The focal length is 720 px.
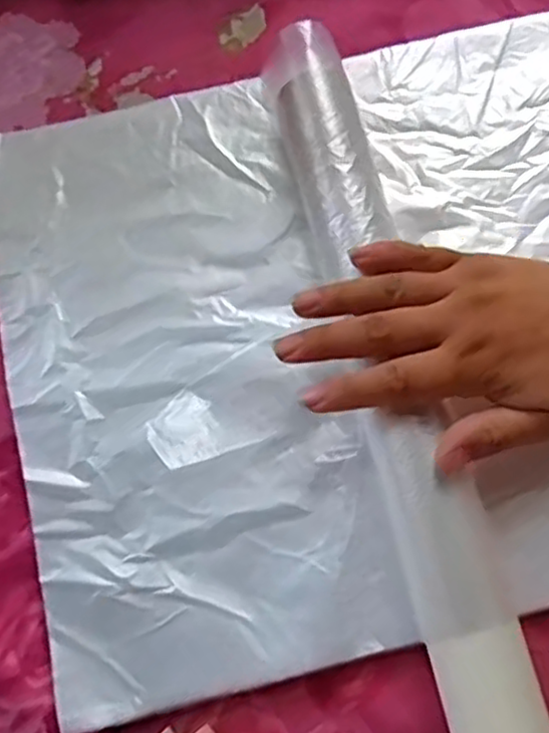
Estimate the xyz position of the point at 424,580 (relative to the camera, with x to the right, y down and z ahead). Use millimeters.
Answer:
(64, 90, 308)

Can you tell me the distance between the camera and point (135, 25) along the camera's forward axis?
434mm

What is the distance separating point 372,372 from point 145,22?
276mm

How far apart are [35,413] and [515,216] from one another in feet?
0.85

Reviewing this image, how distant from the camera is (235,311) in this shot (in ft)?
1.23

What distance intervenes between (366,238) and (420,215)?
0.05m

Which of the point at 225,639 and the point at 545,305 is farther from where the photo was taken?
the point at 225,639

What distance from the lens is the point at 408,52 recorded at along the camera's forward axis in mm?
396

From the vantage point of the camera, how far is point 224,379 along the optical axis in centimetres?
36.1

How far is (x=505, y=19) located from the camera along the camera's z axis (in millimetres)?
401

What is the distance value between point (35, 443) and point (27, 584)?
0.07 metres

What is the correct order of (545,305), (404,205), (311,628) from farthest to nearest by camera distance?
(404,205), (311,628), (545,305)

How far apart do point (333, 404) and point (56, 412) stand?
0.14m

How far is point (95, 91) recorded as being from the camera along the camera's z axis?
42.6 centimetres

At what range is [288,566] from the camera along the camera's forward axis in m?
0.34

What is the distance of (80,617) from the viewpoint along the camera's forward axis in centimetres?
34.3

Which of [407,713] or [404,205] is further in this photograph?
[404,205]

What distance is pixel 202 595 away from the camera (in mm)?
341

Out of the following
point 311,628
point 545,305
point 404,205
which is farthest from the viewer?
point 404,205

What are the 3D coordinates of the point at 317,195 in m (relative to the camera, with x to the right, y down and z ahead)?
(0.022, -0.086, 0.356)

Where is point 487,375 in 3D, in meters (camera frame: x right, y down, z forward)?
(0.090, 0.003, 0.298)

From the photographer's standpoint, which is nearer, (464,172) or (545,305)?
(545,305)

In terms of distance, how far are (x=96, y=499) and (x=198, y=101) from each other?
0.721 feet
